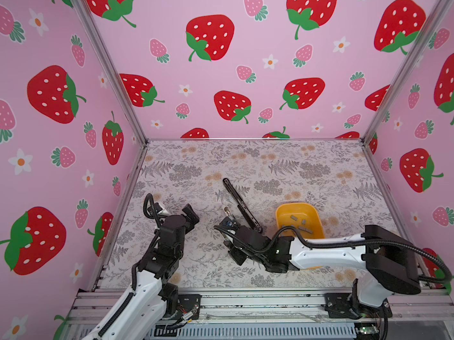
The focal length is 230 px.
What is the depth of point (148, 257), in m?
0.608
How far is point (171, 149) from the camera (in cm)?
120.3
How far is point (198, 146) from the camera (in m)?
1.217
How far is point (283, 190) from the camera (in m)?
1.050
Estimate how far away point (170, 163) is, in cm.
113.7
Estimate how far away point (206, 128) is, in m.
1.228
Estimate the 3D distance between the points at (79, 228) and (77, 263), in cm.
11.5
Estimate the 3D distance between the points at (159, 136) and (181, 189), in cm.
36.7
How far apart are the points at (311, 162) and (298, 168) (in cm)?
7.9
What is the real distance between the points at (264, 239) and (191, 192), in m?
0.517
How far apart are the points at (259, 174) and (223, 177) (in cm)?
16.7
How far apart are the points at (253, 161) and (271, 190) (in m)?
0.182
